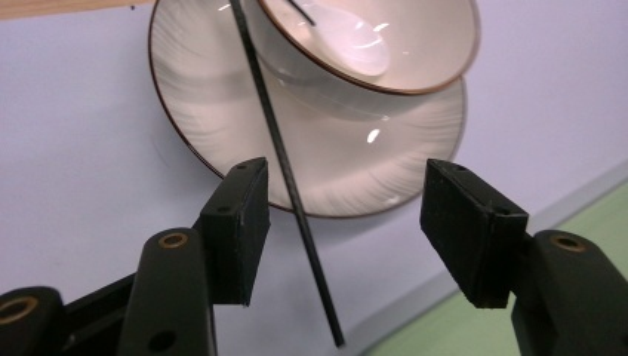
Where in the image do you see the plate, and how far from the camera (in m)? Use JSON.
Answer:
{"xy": [338, 162], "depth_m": 0.191}

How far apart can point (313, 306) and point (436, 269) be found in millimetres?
81

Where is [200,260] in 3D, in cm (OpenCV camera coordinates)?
(-2.2, 1.6, 6.3)

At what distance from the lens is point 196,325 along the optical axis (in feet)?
0.16

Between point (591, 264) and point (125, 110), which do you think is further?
point (125, 110)

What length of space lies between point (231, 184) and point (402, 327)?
14.0cm

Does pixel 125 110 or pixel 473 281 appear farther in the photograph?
pixel 125 110

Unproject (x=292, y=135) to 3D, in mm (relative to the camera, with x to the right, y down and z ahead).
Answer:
(-13, -25, 186)

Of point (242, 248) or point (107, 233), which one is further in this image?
point (107, 233)

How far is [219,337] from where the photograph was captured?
6.02 inches

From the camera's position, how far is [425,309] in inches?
7.31

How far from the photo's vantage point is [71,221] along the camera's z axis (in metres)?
0.15

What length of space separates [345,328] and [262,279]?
0.170ft

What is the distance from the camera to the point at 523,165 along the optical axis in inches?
9.62

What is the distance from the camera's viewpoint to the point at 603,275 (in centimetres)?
5.9

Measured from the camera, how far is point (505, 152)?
0.796 feet

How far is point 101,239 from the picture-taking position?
151 millimetres

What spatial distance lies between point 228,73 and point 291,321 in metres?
0.14
